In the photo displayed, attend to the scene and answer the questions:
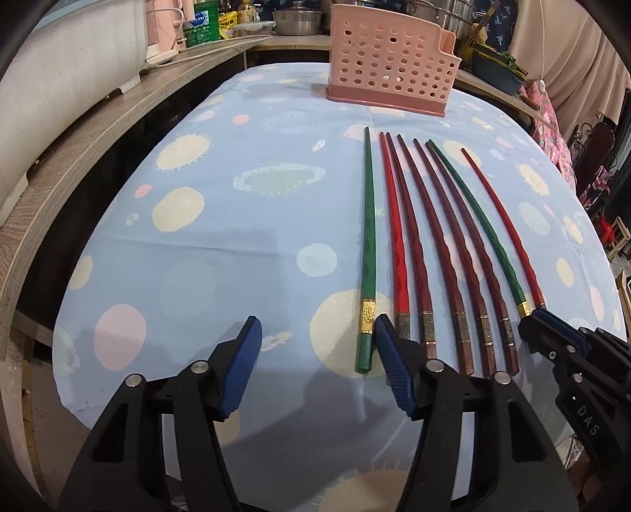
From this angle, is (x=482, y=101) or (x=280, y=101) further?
(x=482, y=101)

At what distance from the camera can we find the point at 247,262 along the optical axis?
0.477 feet

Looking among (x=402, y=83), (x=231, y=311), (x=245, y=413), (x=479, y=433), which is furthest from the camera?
(x=402, y=83)

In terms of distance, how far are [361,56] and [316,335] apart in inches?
12.51

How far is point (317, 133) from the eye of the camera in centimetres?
22.9

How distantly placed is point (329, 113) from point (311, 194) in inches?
5.90

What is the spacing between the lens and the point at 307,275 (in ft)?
0.466

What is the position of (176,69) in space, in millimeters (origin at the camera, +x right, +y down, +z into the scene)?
(-225, -299, 253)

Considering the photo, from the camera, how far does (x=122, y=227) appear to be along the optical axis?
15.7cm

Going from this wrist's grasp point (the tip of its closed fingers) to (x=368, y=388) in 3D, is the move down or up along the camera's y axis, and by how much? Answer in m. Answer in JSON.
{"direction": "down", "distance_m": 0.032}

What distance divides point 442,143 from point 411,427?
282 millimetres

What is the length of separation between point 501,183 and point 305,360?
10.77 inches

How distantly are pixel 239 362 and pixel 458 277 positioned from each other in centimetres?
14.2

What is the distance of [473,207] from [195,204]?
0.772 feet

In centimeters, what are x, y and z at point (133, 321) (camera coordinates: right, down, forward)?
(-11.6, 4.2, 11.8)

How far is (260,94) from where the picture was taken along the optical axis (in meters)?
0.297

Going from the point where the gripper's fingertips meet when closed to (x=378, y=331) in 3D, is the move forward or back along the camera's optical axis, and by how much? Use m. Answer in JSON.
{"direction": "back", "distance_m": 0.019}

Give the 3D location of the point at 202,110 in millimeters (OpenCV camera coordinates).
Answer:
(-160, -205, 270)

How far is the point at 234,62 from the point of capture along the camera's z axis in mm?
406

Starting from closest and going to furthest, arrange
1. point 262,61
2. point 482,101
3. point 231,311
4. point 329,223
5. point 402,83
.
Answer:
point 231,311, point 329,223, point 402,83, point 482,101, point 262,61

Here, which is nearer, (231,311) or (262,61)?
(231,311)

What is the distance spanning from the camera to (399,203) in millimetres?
178

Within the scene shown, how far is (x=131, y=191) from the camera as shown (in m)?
0.181

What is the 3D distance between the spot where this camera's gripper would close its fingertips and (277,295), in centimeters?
2.5

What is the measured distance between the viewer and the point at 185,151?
0.214m

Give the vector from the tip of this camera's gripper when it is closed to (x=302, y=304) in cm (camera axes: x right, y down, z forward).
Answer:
(-0.8, -0.8, 0.2)

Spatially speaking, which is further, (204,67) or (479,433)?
(204,67)
